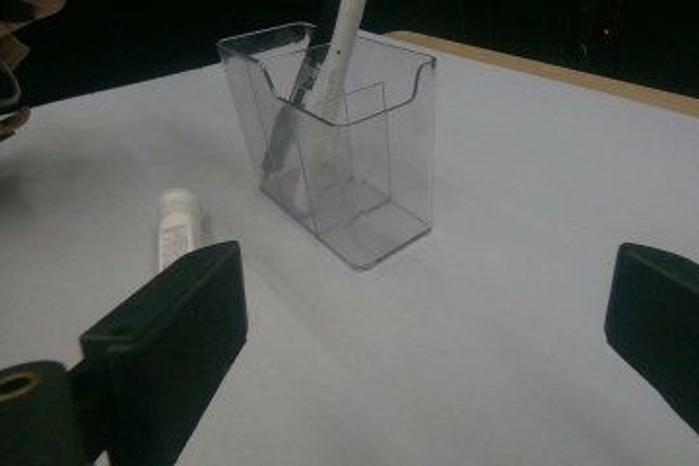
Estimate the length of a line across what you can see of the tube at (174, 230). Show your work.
Physical size ≈ 2.3 cm
Edges: (158, 230), (202, 230)
Size in the image = 202 − 158 = 44 px
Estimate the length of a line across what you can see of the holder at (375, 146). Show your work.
Physical size ≈ 13.0 cm
Edges: (323, 45), (387, 257)
Size in the image = √((387 − 323)² + (257 − 45)²) = 221 px
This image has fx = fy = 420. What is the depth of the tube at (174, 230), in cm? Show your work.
Distance from the camera = focal length × physical size / size in the image = 420 × 2.3 / 44 = 22.0 cm
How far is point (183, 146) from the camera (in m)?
0.37
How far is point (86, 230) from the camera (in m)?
0.28
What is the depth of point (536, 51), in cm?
166.4
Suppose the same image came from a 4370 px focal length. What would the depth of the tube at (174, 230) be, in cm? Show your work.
Distance from the camera = focal length × physical size / size in the image = 4370 × 2.3 / 44 = 228.4 cm
